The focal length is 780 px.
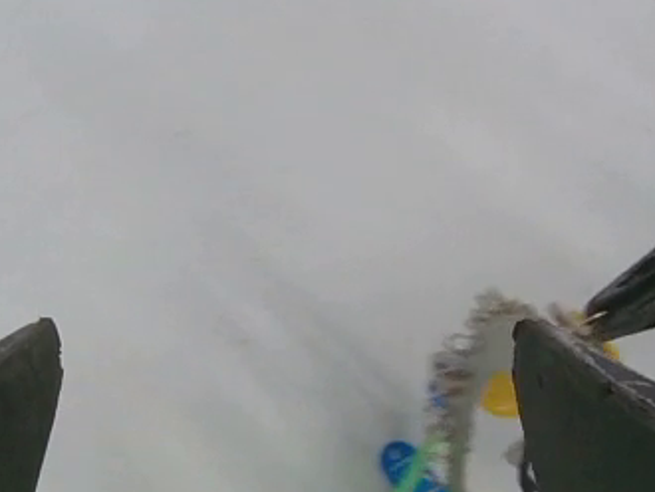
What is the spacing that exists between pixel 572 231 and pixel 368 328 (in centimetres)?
16.9

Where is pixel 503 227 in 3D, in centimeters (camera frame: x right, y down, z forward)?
(11.7, -1.3, 52.4)

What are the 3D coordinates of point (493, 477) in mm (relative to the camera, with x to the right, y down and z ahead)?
(88, 124, 419)

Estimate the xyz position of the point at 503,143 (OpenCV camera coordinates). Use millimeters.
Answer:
(127, -74, 570)

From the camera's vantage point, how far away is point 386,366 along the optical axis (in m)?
0.448

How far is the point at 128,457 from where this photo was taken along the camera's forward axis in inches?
15.38

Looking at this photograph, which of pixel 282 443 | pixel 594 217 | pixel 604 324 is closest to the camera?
pixel 604 324

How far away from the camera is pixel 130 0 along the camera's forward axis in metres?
0.593

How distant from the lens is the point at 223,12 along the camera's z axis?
0.602 m

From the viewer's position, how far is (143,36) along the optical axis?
0.572m

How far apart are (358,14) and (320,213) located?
0.687 feet

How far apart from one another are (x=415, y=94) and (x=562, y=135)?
0.372ft

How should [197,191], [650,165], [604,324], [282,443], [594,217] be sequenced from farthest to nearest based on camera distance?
[650,165]
[594,217]
[197,191]
[282,443]
[604,324]

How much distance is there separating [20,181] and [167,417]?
18.5 centimetres

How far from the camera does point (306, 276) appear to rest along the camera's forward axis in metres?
0.474

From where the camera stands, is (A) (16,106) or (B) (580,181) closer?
(A) (16,106)

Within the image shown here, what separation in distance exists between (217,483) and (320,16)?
38.3 centimetres

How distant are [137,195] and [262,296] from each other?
0.348 feet

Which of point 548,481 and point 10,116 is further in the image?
point 10,116

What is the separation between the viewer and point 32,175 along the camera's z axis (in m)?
0.483

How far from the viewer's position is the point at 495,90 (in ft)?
1.976

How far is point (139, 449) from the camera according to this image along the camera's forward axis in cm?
39.5

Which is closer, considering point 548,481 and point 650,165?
point 548,481
